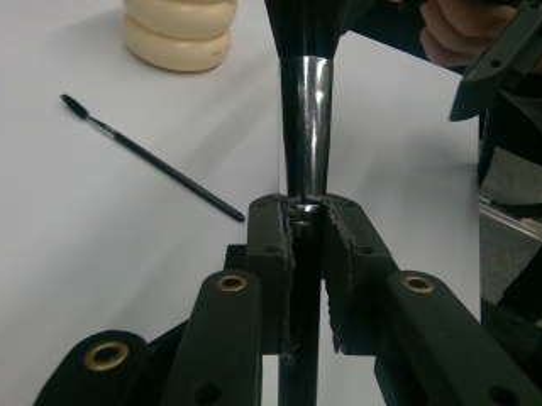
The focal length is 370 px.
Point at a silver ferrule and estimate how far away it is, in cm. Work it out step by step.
Position in the image: (307, 71)
Opposite edges: (306, 56), (311, 205)
Apparent size = sqrt((311 - 306)^2 + (205 - 56)^2) = 149 px
Physical size: about 3.3 cm
Distance from the camera = focal length * physical size / apparent size = 370 * 3.3 / 149 = 8.2 cm
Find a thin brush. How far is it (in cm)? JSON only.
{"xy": [70, 102], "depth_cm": 27.5}
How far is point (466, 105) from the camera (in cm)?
13.3
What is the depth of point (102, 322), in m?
0.187
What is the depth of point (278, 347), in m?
0.077
